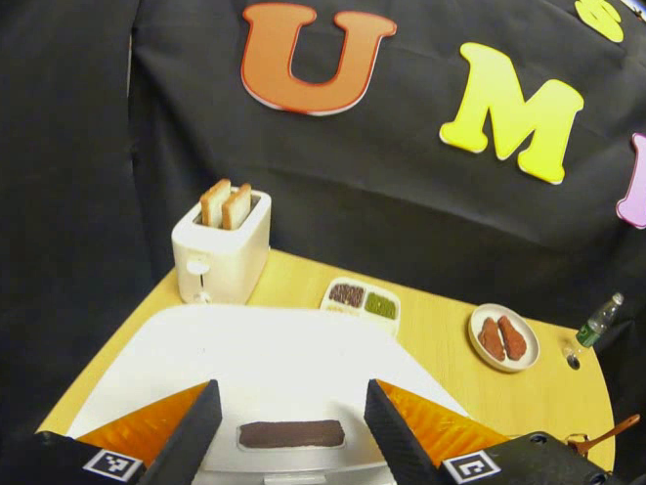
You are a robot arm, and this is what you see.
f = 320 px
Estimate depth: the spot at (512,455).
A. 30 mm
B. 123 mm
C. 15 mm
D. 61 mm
D
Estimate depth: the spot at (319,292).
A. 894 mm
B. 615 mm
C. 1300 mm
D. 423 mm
B
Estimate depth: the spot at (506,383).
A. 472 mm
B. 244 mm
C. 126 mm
A
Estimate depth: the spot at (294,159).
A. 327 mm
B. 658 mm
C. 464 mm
B
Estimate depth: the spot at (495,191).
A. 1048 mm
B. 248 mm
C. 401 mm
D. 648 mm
D
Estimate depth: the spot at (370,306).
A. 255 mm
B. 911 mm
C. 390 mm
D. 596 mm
D
